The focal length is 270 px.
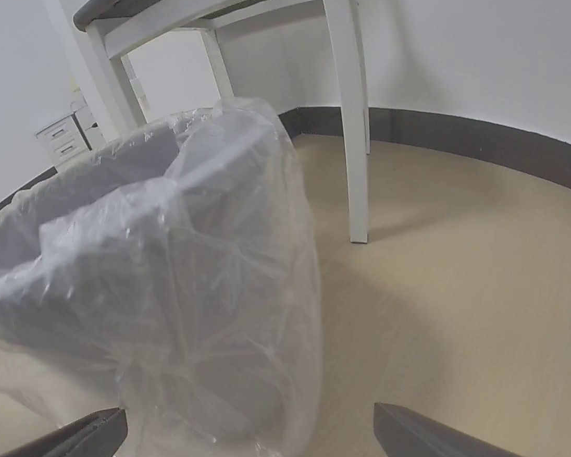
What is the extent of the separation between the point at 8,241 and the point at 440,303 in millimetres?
437

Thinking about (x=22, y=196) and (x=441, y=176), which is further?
(x=441, y=176)

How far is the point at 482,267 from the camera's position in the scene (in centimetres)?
33.1

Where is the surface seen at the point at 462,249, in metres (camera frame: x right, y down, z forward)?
(0.260, 0.022, 0.365)

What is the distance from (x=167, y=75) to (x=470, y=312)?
1.04 metres

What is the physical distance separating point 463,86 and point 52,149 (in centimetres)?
287.5

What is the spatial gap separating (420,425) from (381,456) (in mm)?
178

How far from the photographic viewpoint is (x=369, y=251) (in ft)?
1.30

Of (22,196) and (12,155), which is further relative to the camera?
(12,155)

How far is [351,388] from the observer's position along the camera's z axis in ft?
0.77

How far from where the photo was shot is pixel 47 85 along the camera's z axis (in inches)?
71.03

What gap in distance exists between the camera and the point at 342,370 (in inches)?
9.93

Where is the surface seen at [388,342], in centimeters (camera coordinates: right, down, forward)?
(11.6, 11.9, 27.1)

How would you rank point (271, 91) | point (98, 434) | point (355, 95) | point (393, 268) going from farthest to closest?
1. point (271, 91)
2. point (393, 268)
3. point (355, 95)
4. point (98, 434)

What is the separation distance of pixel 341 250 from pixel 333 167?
0.33 metres

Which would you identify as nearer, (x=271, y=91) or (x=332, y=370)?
(x=332, y=370)

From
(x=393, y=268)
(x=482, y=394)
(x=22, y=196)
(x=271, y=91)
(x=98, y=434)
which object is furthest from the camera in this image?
(x=271, y=91)

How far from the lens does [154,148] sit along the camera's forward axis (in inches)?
9.17

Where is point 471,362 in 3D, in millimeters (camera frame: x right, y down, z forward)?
(197, 128, 230)

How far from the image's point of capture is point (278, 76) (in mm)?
813

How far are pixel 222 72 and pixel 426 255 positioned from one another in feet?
2.10

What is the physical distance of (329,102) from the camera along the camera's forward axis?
81.8cm

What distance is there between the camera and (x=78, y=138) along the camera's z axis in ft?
6.72
